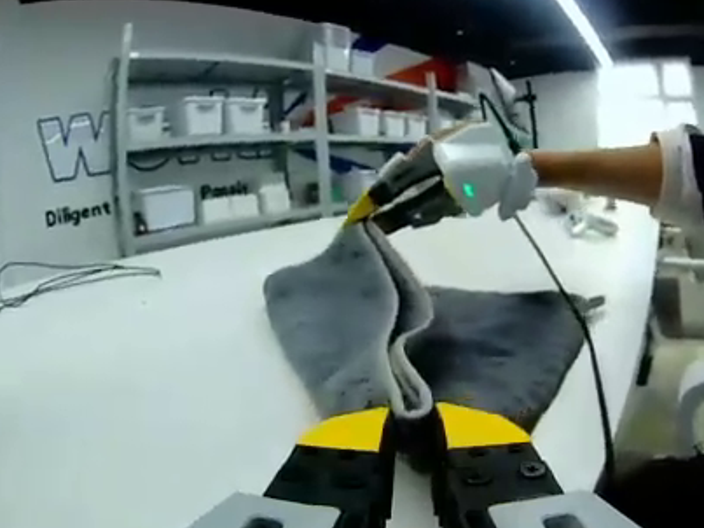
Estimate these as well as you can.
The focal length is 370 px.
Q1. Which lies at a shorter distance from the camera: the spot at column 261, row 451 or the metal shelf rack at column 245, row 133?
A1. spot at column 261, row 451

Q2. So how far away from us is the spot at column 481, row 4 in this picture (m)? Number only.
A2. 3.29

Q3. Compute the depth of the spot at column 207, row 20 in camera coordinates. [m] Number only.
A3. 2.65

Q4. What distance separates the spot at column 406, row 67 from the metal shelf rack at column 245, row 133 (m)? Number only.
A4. 3.17

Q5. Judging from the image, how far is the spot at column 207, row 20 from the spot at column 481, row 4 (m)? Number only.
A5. 2.98

